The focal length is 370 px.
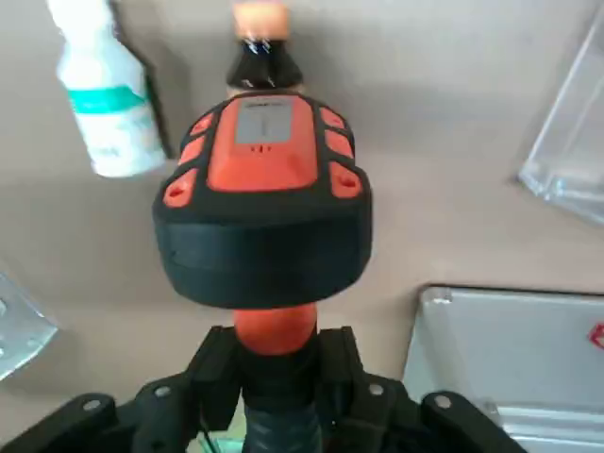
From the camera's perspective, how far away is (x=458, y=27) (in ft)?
0.668

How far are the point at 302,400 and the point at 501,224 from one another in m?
0.212

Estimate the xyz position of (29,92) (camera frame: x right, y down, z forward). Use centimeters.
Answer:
(-18.9, -9.4, 24.8)

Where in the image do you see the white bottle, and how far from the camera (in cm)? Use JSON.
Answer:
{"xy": [104, 104], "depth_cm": 20.6}

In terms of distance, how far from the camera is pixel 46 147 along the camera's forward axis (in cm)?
27.0

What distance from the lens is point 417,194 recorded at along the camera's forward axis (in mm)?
260

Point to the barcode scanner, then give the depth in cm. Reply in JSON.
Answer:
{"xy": [264, 197], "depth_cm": 8.7}

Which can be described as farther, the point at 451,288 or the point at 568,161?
the point at 451,288

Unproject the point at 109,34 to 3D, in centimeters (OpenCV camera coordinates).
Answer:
(-11.0, -11.1, 20.4)

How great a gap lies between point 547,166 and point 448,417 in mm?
215

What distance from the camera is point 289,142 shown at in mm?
107

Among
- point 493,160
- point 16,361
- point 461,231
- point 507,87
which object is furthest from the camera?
point 16,361

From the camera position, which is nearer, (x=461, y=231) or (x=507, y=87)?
(x=507, y=87)

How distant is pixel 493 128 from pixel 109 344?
0.409 m

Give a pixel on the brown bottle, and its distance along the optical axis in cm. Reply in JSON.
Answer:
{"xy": [262, 58], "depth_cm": 19.3}

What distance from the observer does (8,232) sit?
1.042 feet

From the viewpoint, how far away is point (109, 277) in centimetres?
33.5

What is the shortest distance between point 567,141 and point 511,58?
2.63 inches

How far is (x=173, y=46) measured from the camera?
224 mm

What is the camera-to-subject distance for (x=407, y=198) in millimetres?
263
